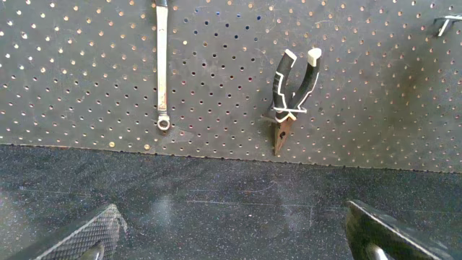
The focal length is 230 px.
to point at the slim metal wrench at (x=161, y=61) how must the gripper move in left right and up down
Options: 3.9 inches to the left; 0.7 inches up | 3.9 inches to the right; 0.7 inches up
3.9 inches to the left; 0.7 inches up
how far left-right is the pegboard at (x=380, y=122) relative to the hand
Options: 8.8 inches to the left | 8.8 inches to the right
8.8 inches to the right
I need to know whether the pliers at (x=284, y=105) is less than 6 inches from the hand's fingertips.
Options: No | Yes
No
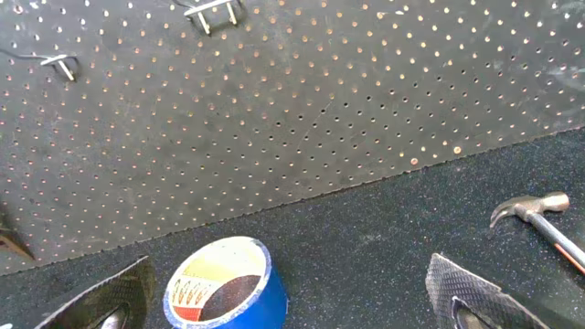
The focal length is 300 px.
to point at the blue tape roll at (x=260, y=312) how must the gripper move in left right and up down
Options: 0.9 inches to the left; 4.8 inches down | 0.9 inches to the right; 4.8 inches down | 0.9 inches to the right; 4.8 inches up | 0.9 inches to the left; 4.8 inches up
0.9 inches to the left; 4.8 inches down
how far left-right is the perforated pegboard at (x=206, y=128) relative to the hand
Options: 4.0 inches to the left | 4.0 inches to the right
4.0 inches to the left
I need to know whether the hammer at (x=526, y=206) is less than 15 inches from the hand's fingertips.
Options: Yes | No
Yes
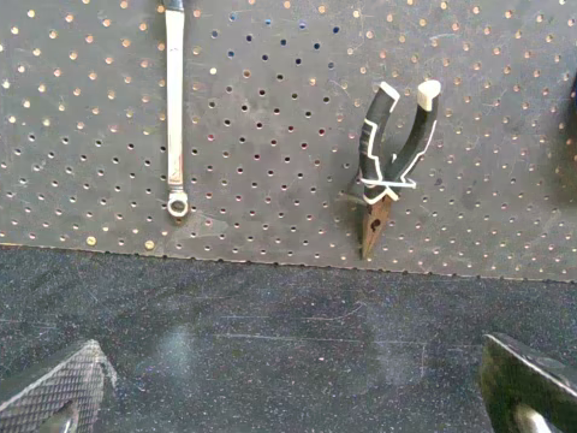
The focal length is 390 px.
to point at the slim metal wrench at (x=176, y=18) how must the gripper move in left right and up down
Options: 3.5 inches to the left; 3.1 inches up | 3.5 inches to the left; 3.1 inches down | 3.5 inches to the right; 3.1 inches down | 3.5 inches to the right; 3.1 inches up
3.5 inches to the left; 3.1 inches up
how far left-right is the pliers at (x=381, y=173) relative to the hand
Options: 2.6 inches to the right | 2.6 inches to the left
2.6 inches to the right
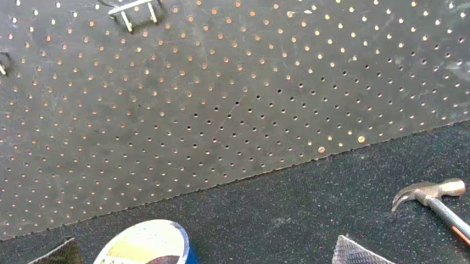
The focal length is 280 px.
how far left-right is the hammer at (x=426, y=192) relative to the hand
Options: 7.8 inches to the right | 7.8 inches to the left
7.8 inches to the right
